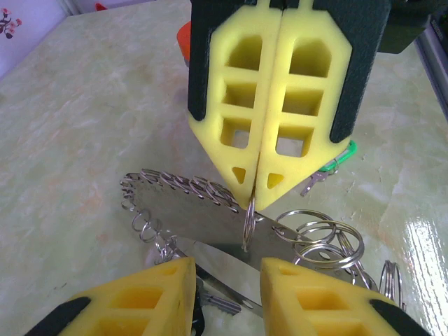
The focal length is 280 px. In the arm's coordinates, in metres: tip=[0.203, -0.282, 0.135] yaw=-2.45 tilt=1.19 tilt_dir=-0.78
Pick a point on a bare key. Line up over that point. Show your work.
Bare key: at (325, 174)
Going straight down, the gripper lands at: (269, 319)
Gap right in the picture: about 0.060 m
Gap up in the picture: about 0.114 m
Picture right, in the arm's axes = (cos(yaw), sin(yaw)) = (cos(-2.45), sin(-2.45)) = (-0.770, -0.638)
Picture up, in the arm's axes = (-sin(yaw), cos(yaw)) = (0.638, -0.770)
Move = gap right * picture right + gap up * picture up = 0.060 * (-0.770, -0.638) + 0.114 * (0.638, -0.770) = (0.027, -0.126) m
New position = tip + move = (0.203, -0.282) + (0.027, -0.126) = (0.230, -0.408) m
Distance to move = sqrt(0.027^2 + (-0.126)^2) = 0.129 m
Already lined up (within 0.02 m)? 0.129 >= 0.02, so no
